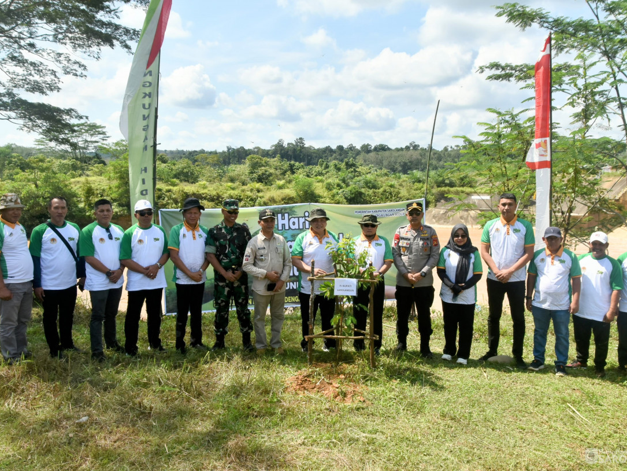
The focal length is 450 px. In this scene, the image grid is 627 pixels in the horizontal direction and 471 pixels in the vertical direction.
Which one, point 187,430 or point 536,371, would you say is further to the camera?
point 536,371

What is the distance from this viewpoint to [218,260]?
501 cm

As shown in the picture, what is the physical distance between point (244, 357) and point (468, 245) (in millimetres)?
2728

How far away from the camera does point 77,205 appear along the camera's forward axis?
2313 centimetres

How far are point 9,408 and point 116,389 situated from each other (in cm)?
80

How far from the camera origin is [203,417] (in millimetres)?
3640

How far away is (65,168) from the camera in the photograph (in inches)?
1286

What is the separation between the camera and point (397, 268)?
502cm

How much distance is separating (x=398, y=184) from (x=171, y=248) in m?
36.1

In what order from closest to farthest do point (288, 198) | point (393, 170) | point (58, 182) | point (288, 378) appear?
point (288, 378), point (58, 182), point (288, 198), point (393, 170)

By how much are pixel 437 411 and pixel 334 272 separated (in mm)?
1674

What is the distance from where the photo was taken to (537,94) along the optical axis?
576cm

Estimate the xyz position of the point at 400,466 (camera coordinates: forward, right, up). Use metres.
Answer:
(3.01, 0.59, -1.56)

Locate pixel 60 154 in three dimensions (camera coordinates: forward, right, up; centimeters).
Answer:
(3888, -2171, 697)

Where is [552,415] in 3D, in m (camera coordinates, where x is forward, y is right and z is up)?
(3.71, 2.01, -1.51)

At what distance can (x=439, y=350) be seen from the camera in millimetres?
5510

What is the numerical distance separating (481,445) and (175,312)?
519 centimetres

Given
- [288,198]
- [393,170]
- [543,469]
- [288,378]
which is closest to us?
[543,469]

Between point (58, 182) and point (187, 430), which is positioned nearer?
point (187, 430)

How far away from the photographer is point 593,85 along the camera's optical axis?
7738 mm

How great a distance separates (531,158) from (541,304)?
2.01 metres

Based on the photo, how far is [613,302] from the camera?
438 centimetres

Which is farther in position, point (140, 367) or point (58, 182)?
point (58, 182)
